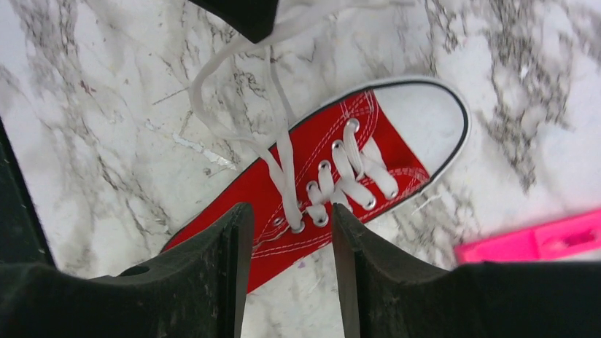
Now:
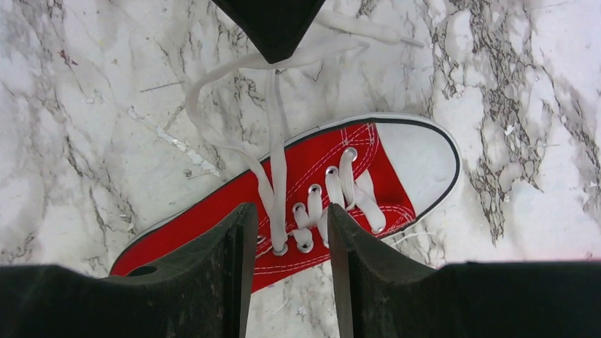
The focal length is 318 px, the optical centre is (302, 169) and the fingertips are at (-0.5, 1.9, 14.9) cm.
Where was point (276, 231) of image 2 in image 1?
[290, 211]
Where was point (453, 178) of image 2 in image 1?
[462, 132]
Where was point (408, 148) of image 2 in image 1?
[409, 108]
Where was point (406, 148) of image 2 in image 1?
[407, 108]
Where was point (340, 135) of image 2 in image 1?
[340, 109]
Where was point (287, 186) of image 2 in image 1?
[295, 167]
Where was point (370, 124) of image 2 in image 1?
[367, 92]
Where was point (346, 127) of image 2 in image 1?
[345, 100]
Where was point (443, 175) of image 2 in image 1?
[450, 130]
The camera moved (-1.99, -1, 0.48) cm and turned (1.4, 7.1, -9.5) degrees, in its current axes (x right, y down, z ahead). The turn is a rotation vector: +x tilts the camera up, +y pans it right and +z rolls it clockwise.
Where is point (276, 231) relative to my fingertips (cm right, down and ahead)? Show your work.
Same point in image 1: (290, 211)
Lens distortion: small
With the camera's turn undone = (290, 211) rotated by (-1.4, -7.1, 9.5) degrees = (243, 214)
Parallax in x = 243 - 276 = -33 px
Pixels from centre = 243 - 302 = -59 px
Depth = (focal length · move right - pixels from centre · move ahead) / parallax = (318 · (-1.99) - (-59) · 0.48) / (-33) = (-632.82 - (-28.32)) / (-33) = -604.5 / (-33) = 18.3 cm
Right of the camera = (x - centre x) · depth / focal length = (276 - 302) · 18.3 / 318 = -1.5 cm
Down from the camera = (y - centre y) · depth / focal length = (231 - 169) · 18.3 / 318 = 3.6 cm
From the fingertips = (right, down, depth) - fingertips = (-1.5, 3.6, 18.3) - (-0.5, 1.9, 14.9) = (-1.0, 1.7, 3.4) cm
Between the fingers? no
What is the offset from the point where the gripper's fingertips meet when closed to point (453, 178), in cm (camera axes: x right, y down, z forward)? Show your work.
Same point in image 1: (462, 132)
Lens distortion: small
With the camera's turn undone = (462, 132) rotated by (-1.4, -7.1, 9.5) degrees = (418, 164)
Parallax in x = 418 - 453 = -35 px
Pixels from centre = 418 - 302 = 116 px
Depth = (focal length · move right - pixels from centre · move ahead) / parallax = (318 · (-1.99) - 116 · 0.48) / (-35) = (-632.82 - 55.68) / (-35) = -688.5 / (-35) = 19.7 cm
Right of the camera = (x - centre x) · depth / focal length = (453 - 302) · 19.7 / 318 = 9.4 cm
Down from the camera = (y - centre y) · depth / focal length = (178 - 169) · 19.7 / 318 = 0.6 cm
From the fingertips = (right, down, depth) - fingertips = (9.4, 0.6, 19.7) - (-0.5, 1.9, 14.9) = (9.9, -1.3, 4.8) cm
Between the fingers? no
